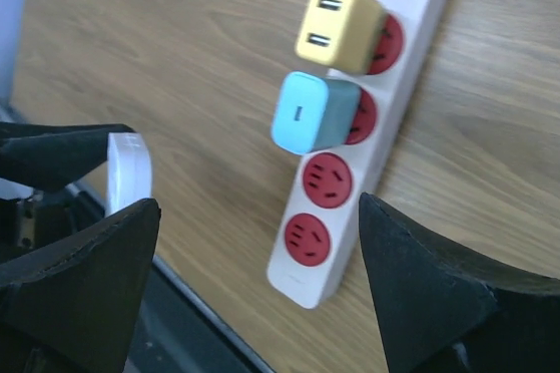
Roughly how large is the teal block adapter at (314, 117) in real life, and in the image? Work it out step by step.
True size: about 4.0 cm
Edges: (306, 152), (324, 78)
Size in the image = sqrt((324 - 306)^2 + (152 - 78)^2) = 76 px
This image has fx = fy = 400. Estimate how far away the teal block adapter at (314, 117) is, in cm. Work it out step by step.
Depth = focal length * true size / size in the image = 400 * 4.0 / 76 = 21.1 cm
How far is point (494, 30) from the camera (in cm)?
22.1
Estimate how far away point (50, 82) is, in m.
0.513
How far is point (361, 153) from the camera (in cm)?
24.4
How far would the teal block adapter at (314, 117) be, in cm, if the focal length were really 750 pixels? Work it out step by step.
Depth = focal length * true size / size in the image = 750 * 4.0 / 76 = 39.5 cm
